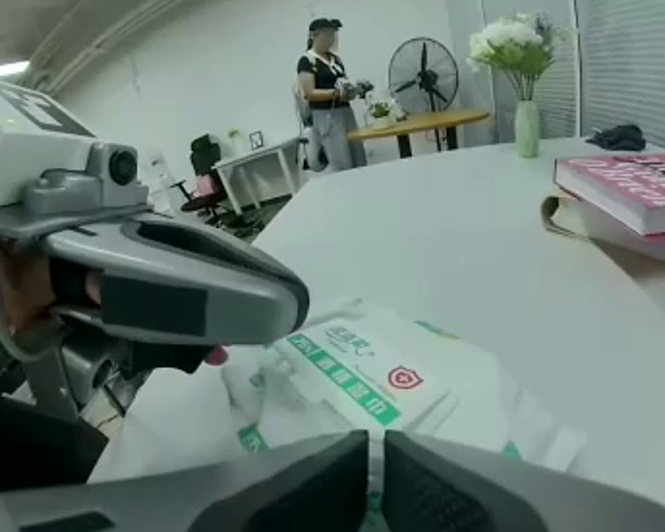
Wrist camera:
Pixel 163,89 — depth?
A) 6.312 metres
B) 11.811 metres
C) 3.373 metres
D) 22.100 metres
C
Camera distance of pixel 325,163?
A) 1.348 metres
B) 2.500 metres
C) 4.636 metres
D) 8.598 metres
B
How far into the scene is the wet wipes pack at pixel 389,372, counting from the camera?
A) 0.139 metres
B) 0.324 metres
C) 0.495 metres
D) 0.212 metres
A
